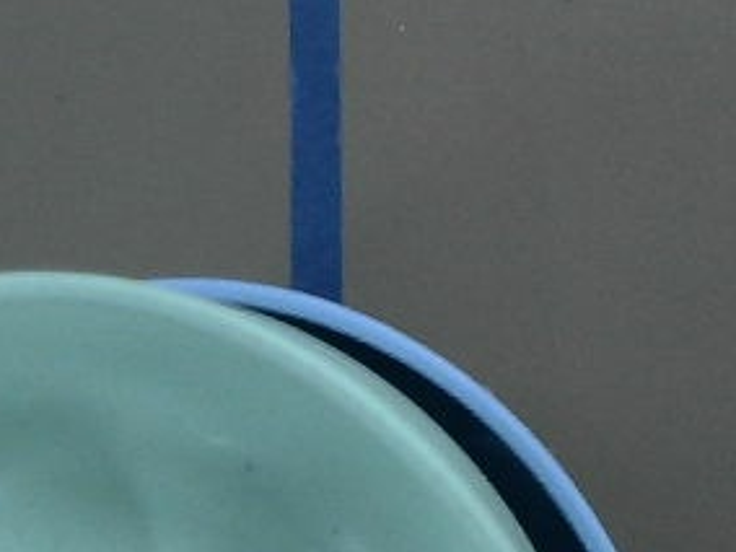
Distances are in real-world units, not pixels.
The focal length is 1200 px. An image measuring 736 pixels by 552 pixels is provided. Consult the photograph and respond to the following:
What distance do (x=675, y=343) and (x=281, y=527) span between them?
7.4 centimetres

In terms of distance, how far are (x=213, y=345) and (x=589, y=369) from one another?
69mm

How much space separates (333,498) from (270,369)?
0.025 m

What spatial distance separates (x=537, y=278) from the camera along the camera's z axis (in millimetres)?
217

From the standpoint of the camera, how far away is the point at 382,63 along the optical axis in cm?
22.2

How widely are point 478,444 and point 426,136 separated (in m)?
0.056

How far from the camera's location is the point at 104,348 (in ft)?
0.633

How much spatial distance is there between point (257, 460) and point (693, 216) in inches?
3.37

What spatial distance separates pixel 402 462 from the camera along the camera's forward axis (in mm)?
187

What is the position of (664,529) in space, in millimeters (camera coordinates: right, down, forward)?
(52, 45, 213)

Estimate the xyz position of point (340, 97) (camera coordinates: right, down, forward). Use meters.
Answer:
(-0.005, -0.034, 0.225)

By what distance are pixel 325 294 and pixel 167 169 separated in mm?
39

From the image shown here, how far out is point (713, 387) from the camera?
0.689ft

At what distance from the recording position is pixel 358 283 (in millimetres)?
225

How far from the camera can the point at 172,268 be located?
0.234 m

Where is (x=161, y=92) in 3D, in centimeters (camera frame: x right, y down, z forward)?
(-4.0, -3.6, 23.3)

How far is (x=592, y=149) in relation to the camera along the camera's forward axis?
21.3 cm

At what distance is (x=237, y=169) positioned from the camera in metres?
0.230
